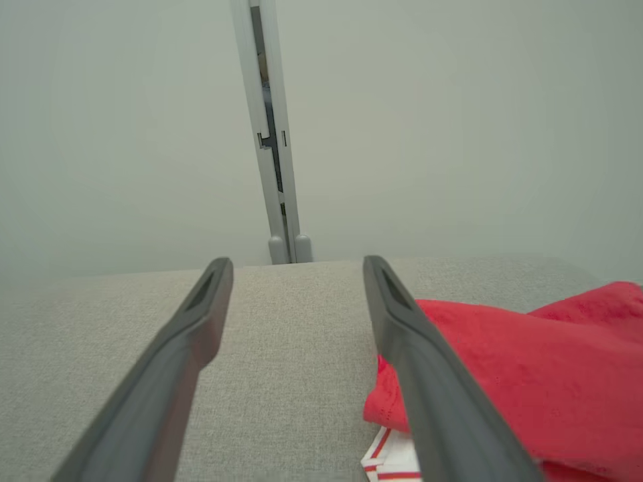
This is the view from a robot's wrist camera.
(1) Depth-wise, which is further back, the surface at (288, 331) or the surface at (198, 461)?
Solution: surface at (288, 331)
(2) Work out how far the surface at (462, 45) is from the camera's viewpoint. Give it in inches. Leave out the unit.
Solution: 26.0
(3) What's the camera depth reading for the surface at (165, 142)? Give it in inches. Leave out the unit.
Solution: 29.5
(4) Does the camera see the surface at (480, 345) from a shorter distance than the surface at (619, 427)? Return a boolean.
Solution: false
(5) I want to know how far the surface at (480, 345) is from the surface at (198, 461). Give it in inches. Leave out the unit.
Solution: 9.1
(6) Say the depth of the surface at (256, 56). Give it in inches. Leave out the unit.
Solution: 26.5
